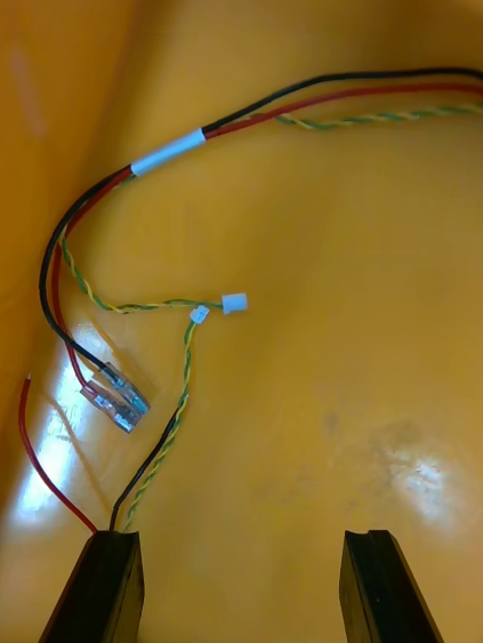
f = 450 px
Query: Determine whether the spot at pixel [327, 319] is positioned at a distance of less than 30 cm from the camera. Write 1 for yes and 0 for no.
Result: 1
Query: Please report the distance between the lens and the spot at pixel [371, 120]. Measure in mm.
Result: approx. 138 mm
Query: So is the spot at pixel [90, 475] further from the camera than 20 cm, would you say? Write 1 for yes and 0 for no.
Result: 0
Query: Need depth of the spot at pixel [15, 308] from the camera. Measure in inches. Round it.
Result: approx. 5 in
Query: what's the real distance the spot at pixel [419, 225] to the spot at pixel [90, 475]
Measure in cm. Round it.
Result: approx. 15 cm
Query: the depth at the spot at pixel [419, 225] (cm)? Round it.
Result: approx. 15 cm
